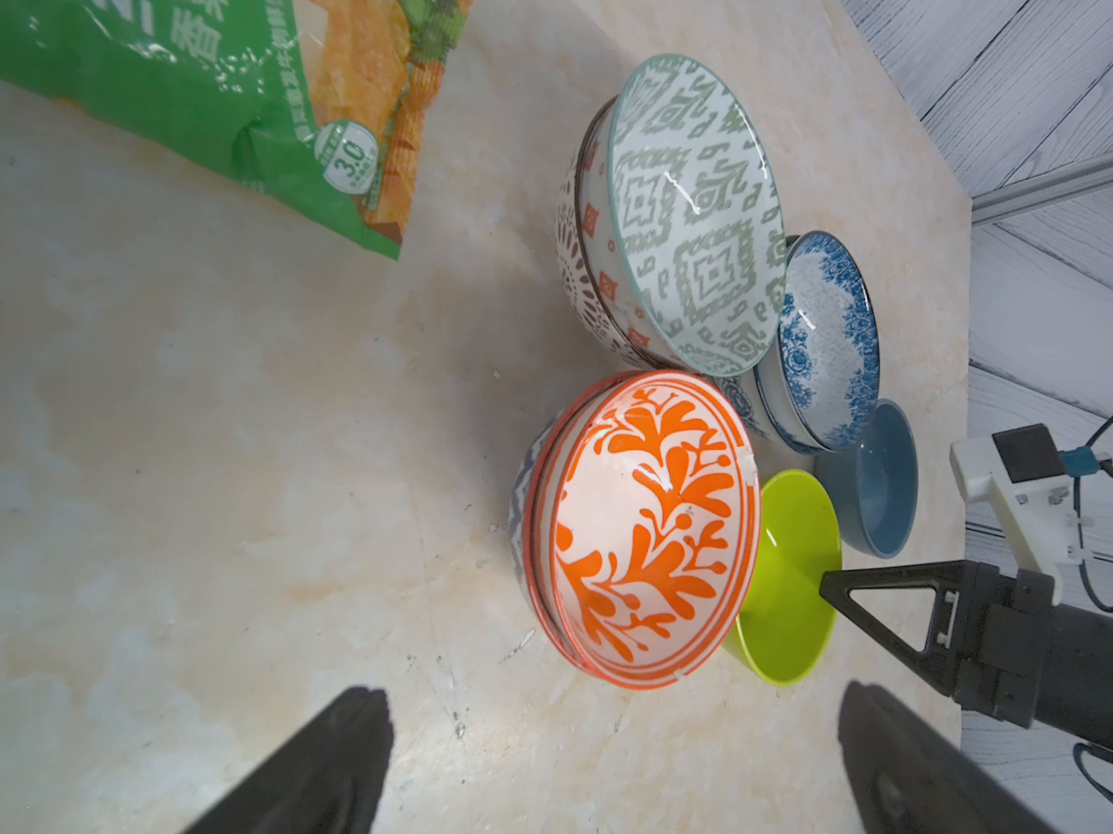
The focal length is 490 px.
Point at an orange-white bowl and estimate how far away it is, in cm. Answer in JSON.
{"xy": [647, 525], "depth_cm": 23.1}
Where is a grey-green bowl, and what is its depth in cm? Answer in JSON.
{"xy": [696, 214], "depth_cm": 25.1}
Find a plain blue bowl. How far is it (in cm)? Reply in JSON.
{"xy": [876, 480], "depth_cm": 41.6}
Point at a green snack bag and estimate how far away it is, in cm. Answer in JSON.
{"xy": [222, 70], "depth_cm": 13.5}
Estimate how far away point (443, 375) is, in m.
0.207
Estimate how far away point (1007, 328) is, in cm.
67.5
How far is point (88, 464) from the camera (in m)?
0.141
